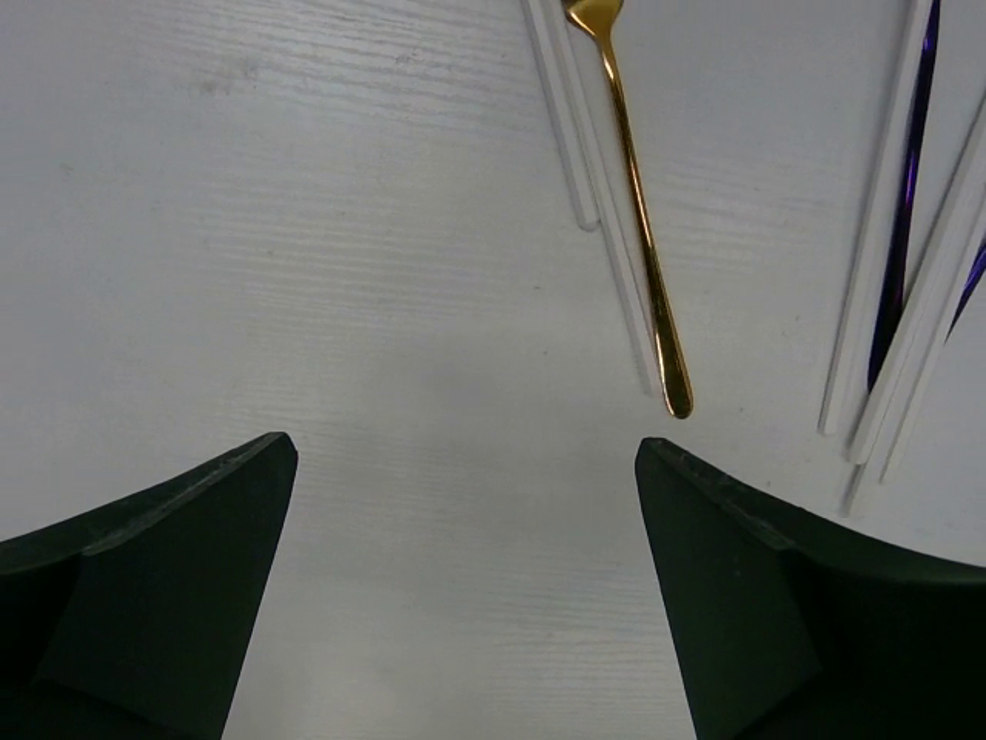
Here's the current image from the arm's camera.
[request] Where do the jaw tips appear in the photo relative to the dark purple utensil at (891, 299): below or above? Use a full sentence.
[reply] The jaw tips appear below the dark purple utensil at (891, 299) in the photo.
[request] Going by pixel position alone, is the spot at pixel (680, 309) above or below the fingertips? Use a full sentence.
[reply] In the image, the spot at pixel (680, 309) is above the fingertips.
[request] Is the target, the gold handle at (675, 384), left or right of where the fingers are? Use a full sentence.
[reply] To reach the gold handle at (675, 384), the hand has to go right.
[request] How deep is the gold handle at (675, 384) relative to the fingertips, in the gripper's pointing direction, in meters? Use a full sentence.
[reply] The along-axis distance from the fingertips to the gold handle at (675, 384) works out to 0.076 m.
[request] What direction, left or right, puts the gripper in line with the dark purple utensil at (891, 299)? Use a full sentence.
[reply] Compared with the jaws, the dark purple utensil at (891, 299) is off to the right.
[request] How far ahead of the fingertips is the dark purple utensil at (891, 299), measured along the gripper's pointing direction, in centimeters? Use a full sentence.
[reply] Looking down the gripper's axis, the fingertips are behind the dark purple utensil at (891, 299) by 10.1 cm.
